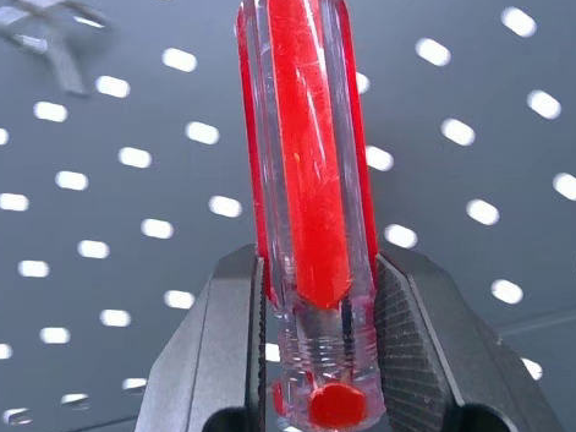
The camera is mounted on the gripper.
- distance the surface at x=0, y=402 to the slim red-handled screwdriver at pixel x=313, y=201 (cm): 14.7
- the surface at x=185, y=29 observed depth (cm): 15.1
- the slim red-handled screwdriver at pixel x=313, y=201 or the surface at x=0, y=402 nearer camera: slim red-handled screwdriver at pixel x=313, y=201
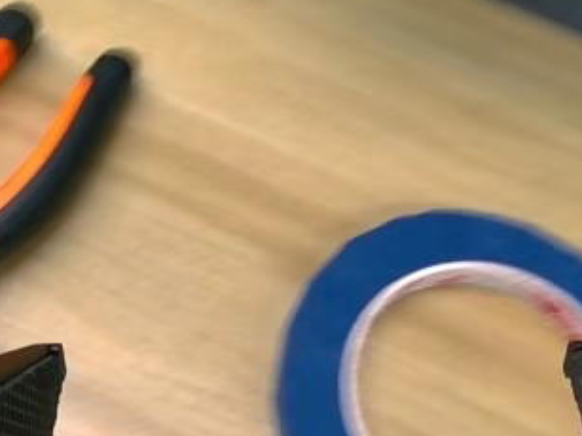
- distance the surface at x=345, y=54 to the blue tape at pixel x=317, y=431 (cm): 12.9
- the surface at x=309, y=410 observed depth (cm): 19.5
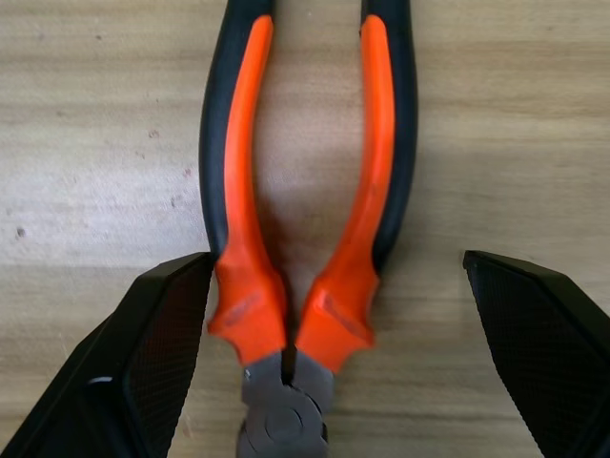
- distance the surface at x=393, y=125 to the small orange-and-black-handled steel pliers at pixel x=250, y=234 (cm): 4.3
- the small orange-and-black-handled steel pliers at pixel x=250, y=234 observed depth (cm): 9.1
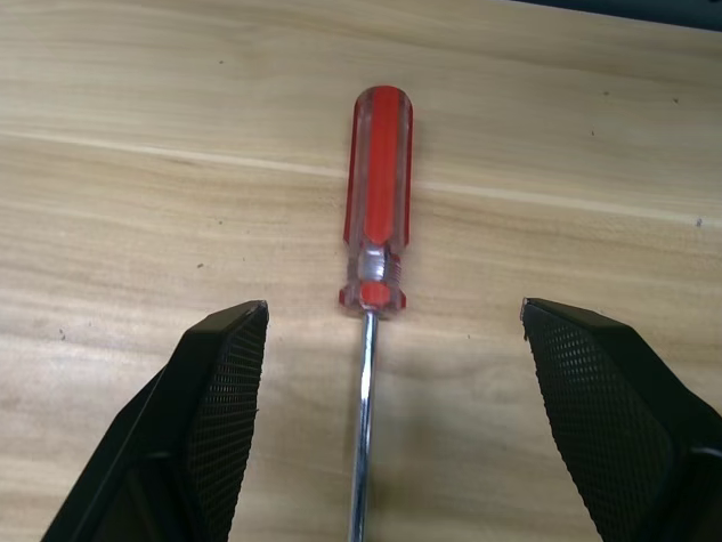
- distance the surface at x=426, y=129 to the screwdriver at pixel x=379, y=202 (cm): 5.2
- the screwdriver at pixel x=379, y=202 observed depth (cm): 15.8
